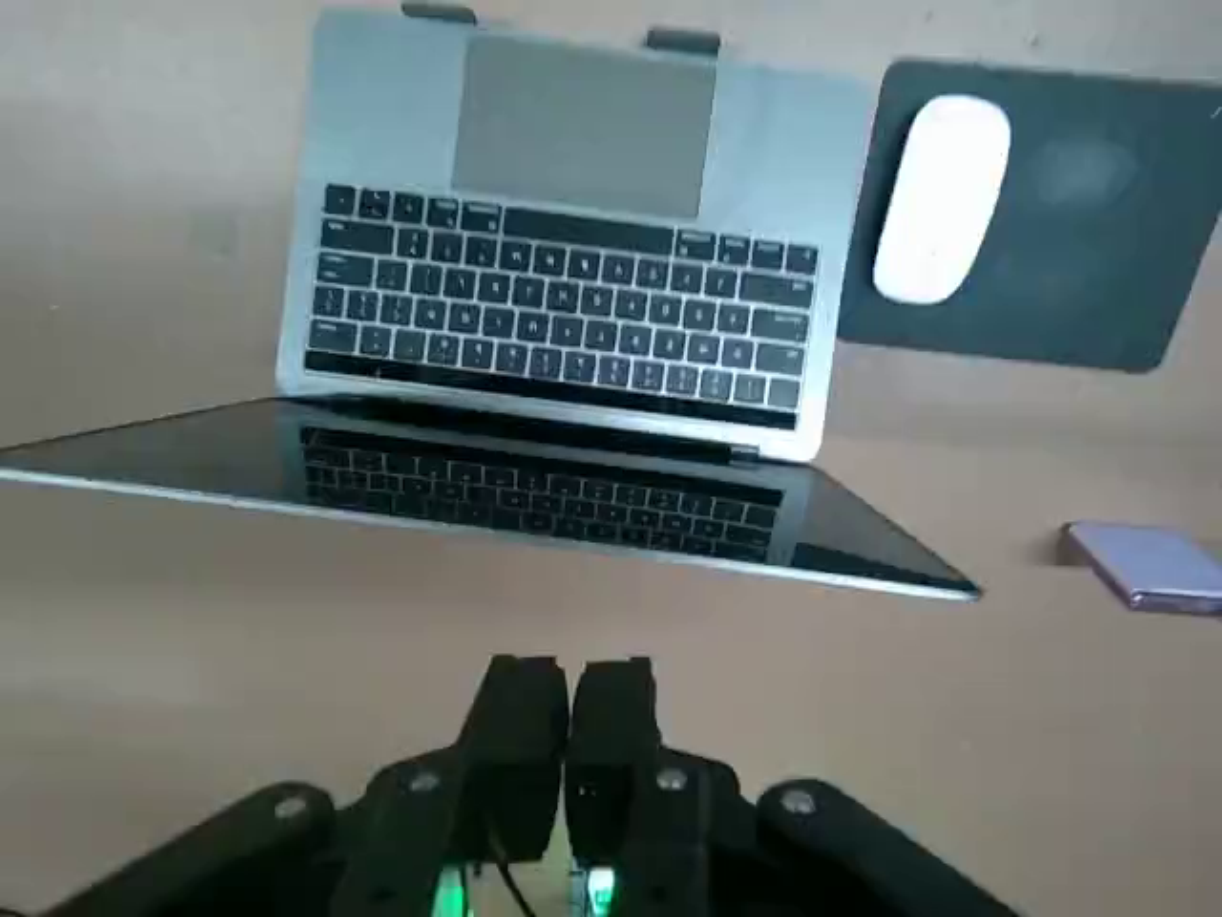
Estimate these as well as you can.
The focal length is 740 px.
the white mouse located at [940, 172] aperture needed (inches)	2.3
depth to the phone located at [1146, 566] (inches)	18.2
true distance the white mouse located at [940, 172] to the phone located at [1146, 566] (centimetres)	27.9
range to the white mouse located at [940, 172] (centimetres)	41.2
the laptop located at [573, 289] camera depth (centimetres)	40.4
